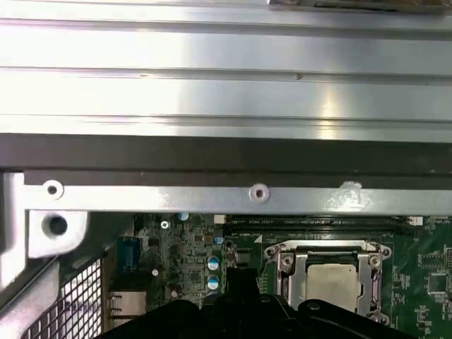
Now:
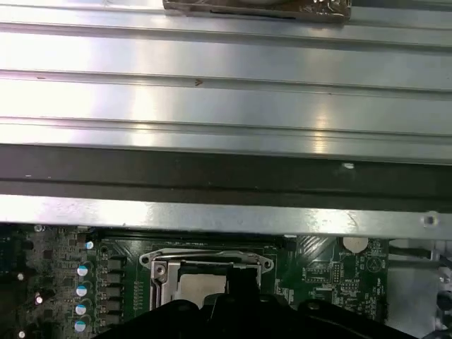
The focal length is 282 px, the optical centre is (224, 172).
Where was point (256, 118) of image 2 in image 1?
[355, 110]
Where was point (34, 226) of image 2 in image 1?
[159, 223]
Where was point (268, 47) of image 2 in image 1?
[368, 40]
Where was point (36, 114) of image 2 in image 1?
[139, 112]
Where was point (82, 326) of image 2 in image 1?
hidden
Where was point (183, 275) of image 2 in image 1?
[311, 265]
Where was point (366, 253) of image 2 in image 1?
out of view
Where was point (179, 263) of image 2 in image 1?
[306, 255]
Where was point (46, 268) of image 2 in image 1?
[172, 263]
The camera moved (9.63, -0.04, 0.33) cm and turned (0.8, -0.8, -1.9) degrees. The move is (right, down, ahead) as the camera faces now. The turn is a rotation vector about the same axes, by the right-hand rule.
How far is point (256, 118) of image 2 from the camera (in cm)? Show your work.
In image 1: (355, 110)
Lens distortion: small
With the camera's turn undone = (355, 110) rotated by (-0.8, 0.8, 1.9) degrees = (361, 118)
Shift in x = 361 - 256 = 105 px
Pixels from centre = 361 - 224 = 137 px
Depth = (focal length · move right - pixels from centre · move ahead) / shift = (282 · 9.63 - 137 · 0.33) / 105 = (2715.66 - 45.21) / 105 = 2670.45 / 105 = 25.4 cm
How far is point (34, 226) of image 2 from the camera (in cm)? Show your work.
In image 1: (159, 223)
Lens distortion: small
With the camera's turn undone = (159, 223) rotated by (-0.8, 0.8, 1.9) degrees = (161, 225)
Shift in x = 161 - 34 = 127 px
Pixels from centre = 161 - 224 = -63 px
Depth = (focal length · move right - pixels from centre · move ahead) / shift = (282 · 9.63 - (-63) · 0.33) / 127 = (2715.66 - (-20.79)) / 127 = 2736.45 / 127 = 21.5 cm
